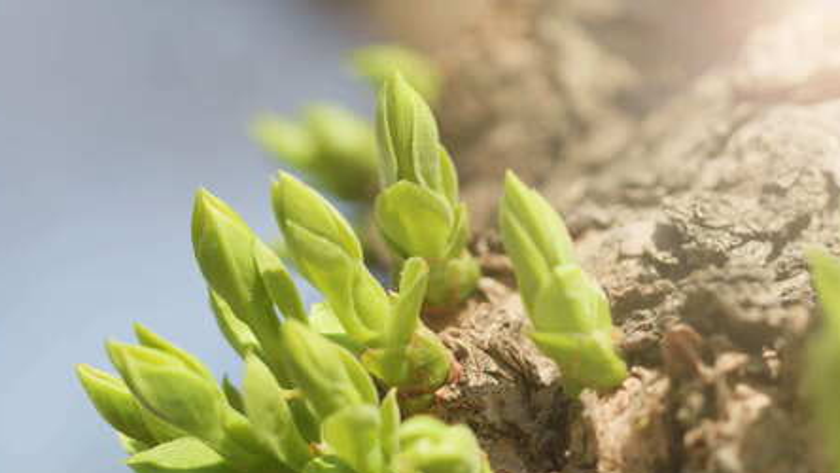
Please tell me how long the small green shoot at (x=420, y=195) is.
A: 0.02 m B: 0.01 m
A
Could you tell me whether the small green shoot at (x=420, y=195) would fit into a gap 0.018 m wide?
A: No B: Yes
B
